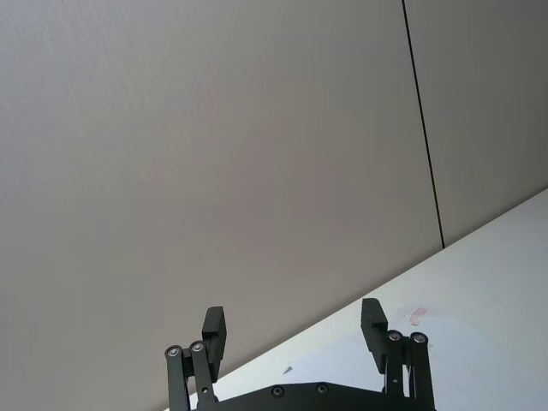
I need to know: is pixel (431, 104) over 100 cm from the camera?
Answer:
no
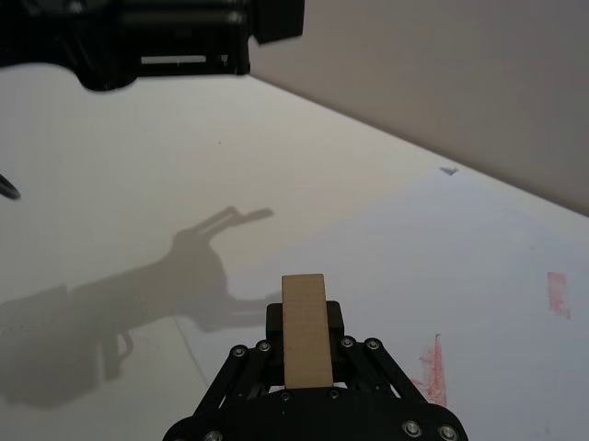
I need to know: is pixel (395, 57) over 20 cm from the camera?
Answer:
yes
